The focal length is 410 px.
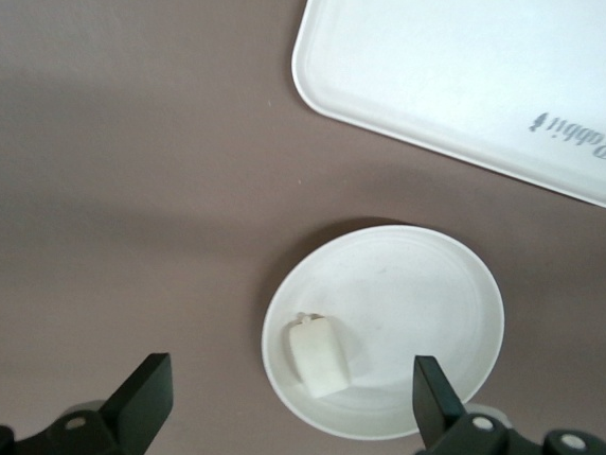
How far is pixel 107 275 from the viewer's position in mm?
325

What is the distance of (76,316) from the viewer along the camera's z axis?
1.097 ft

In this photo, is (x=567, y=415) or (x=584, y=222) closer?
(x=584, y=222)

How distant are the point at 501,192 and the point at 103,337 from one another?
1.123 ft

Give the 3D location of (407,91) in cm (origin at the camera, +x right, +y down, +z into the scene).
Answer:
(7.4, -9.6, 28.6)

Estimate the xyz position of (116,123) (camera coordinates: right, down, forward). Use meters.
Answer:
(-0.131, -0.073, 0.291)

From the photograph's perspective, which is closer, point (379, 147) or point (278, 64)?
point (278, 64)

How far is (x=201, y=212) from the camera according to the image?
31.3cm

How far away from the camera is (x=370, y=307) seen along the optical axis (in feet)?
1.121

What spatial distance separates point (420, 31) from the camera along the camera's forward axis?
27.4 cm

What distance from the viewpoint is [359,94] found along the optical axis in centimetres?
28.5

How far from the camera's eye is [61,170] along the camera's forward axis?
11.78 inches

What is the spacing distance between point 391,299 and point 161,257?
0.616ft

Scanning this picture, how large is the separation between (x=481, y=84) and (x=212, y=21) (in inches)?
7.56

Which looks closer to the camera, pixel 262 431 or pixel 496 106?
pixel 496 106

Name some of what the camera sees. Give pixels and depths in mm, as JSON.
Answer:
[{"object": "small pale cream bun", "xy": [320, 355], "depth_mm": 314}]

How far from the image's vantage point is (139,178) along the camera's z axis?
0.303 m

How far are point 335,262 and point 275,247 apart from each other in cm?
4.8
